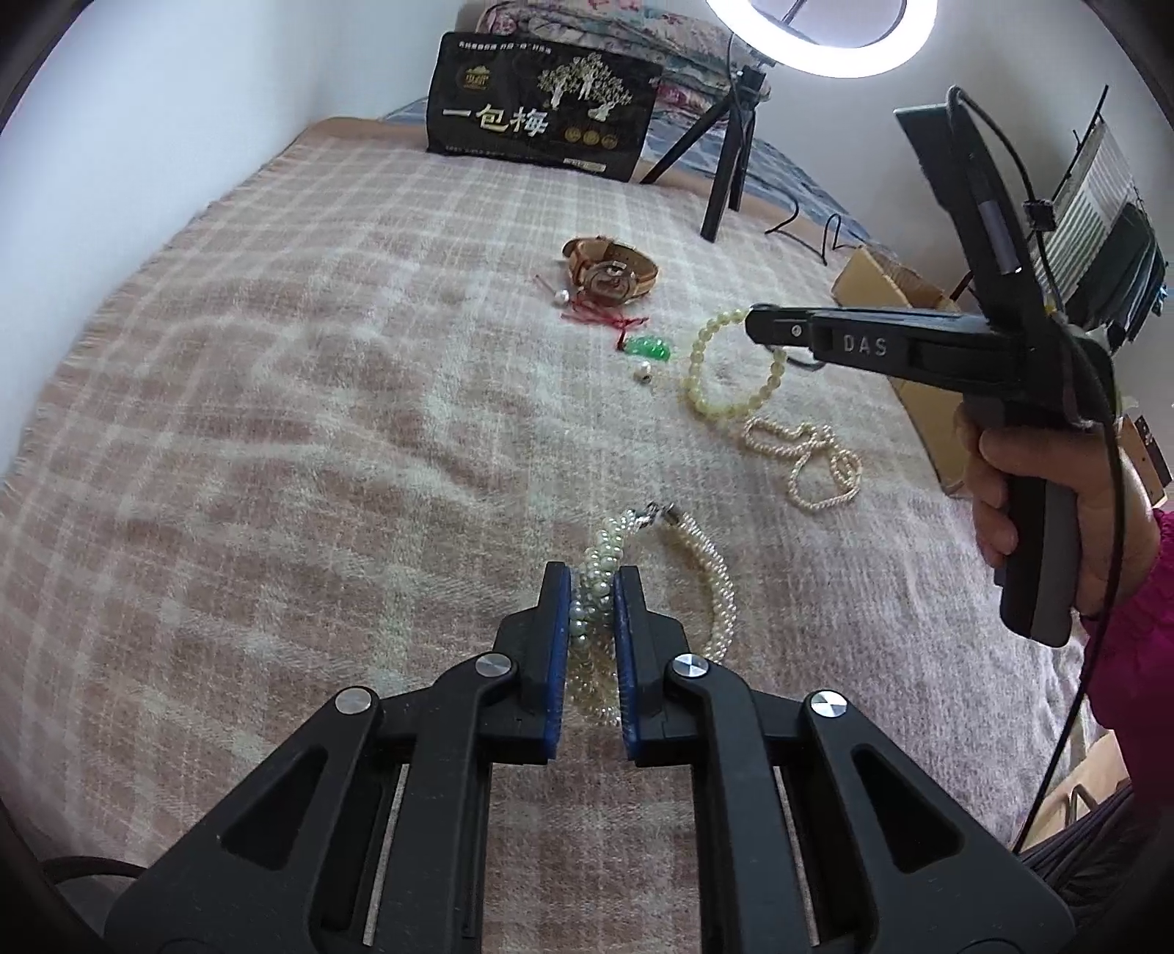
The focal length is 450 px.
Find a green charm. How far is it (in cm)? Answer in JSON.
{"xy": [646, 346], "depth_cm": 25.3}
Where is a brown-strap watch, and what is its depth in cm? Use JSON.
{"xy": [613, 273], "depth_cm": 26.2}
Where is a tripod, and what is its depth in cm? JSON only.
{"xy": [739, 100], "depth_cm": 32.4}
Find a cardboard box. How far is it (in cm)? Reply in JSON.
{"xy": [870, 279], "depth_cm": 32.9}
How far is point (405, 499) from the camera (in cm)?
16.3
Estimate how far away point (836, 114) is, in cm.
111.4
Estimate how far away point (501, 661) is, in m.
0.07
